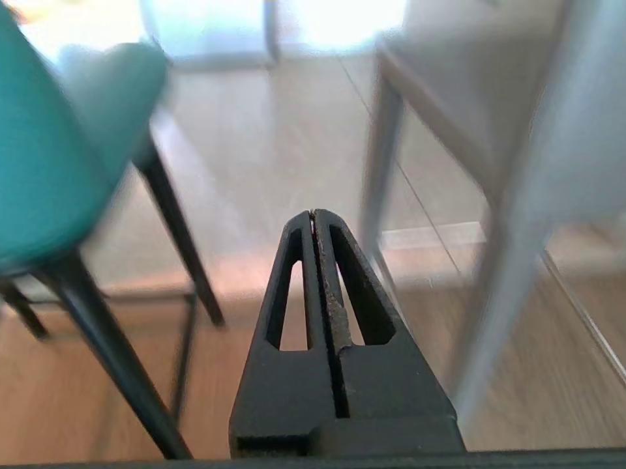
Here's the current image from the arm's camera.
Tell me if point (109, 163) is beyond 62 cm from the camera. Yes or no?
no
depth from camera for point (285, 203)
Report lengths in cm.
Depth: 128.6 cm.
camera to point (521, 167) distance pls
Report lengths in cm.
Estimated at 33.5 cm.
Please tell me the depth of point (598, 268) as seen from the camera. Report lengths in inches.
The depth is 42.4 in.
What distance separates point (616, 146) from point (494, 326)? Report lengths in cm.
About 20.8 cm.
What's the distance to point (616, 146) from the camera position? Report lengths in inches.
Somewhere near 12.5 in.
